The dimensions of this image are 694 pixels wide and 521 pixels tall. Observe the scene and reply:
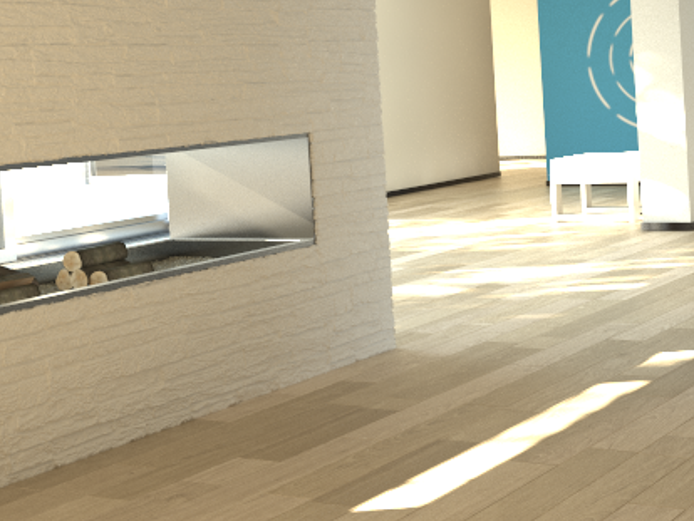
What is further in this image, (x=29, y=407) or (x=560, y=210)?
(x=560, y=210)

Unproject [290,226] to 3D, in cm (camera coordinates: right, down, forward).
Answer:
(-21, -13, 550)

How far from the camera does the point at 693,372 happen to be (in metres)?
5.12

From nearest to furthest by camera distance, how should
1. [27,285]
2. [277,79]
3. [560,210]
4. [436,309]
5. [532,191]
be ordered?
[27,285] < [277,79] < [436,309] < [560,210] < [532,191]

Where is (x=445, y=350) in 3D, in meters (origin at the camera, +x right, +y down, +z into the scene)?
(0.38, 0.35, 5.80)

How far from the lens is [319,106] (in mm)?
5439

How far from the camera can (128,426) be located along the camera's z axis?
4.61 meters

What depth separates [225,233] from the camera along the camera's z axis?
567 centimetres

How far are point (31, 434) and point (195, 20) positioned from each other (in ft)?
4.75

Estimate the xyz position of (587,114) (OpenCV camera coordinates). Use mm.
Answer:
(2166, -1312, 13308)

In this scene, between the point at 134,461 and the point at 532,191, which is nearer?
the point at 134,461

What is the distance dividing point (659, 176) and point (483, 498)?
19.6ft

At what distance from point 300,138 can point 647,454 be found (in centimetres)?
191

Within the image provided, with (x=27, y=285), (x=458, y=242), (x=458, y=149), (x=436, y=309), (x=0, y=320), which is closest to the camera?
(x=0, y=320)

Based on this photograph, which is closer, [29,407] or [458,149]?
[29,407]

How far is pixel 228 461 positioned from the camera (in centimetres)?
430

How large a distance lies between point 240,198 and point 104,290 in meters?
1.18

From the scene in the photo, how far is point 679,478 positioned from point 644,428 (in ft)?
1.80

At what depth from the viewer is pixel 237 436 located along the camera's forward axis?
4.61m

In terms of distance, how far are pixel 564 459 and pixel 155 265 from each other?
6.64 feet

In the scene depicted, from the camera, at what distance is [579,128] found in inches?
526

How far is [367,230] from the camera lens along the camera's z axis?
574 cm

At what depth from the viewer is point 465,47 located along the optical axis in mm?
14668
